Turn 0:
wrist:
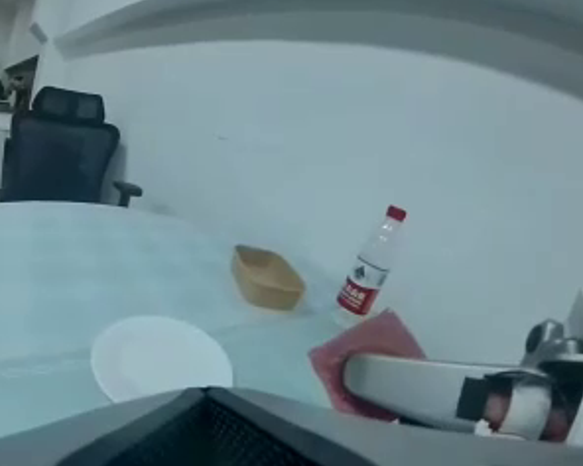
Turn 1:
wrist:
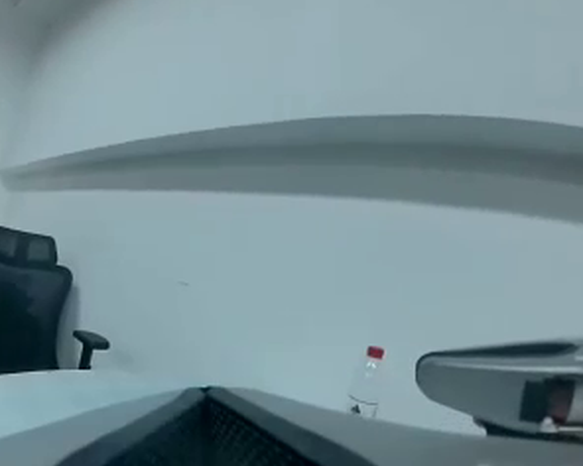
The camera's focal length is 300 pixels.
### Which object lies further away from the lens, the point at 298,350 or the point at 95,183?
the point at 95,183

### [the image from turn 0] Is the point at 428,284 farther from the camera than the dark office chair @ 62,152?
no

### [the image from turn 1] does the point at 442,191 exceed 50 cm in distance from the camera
yes

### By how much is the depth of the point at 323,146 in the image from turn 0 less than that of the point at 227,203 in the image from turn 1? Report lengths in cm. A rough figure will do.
14 cm

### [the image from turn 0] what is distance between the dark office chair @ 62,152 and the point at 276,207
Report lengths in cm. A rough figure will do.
93 cm

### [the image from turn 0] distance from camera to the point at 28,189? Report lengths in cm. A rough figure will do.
85 cm

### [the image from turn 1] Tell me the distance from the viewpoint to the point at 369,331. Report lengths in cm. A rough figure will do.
66 cm

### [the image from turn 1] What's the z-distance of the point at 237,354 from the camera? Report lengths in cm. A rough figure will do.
74 cm

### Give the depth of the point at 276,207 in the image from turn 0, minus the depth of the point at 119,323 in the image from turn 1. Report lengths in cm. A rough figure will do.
-12 cm

